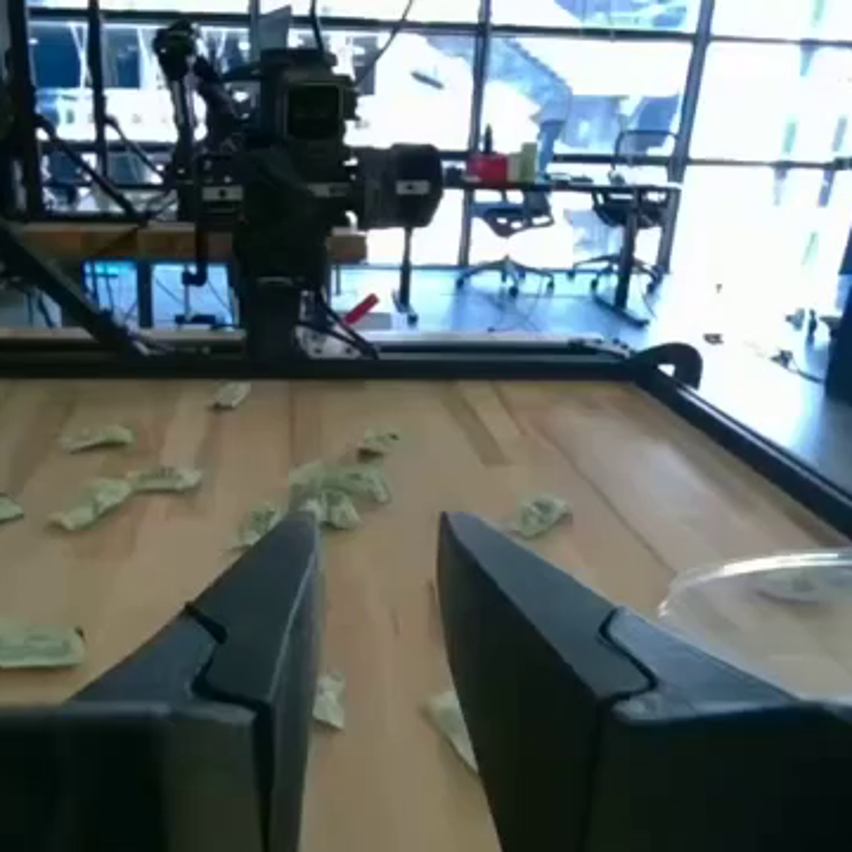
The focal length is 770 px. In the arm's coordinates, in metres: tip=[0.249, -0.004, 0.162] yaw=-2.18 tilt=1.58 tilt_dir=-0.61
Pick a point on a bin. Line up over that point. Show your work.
Bin: pixel (846, 611)
Going straight down, the gripper lands: below the picture
Gap right in the picture ≈ 0.265 m
Gap up in the picture ≈ 0.248 m
Picture right, in the arm's axes = (cos(yaw), sin(yaw)) = (cos(-2.18), sin(-2.18)) = (-0.572, -0.820)
Picture up, in the arm's axes = (-sin(yaw), cos(yaw)) = (0.820, -0.572)
Move = gap right × picture right + gap up × picture up = 0.265 × (-0.572, -0.820) + 0.248 × (0.820, -0.572) = (0.052, -0.359) m
Target = tip + move = (0.249, -0.004) + (0.052, -0.359) = (0.301, -0.363) m
Length of the move = √(0.052² + (-0.359)²) = 0.363 m
Lined up already (within 0.02 m)? 0.363 ≥ 0.02, so no
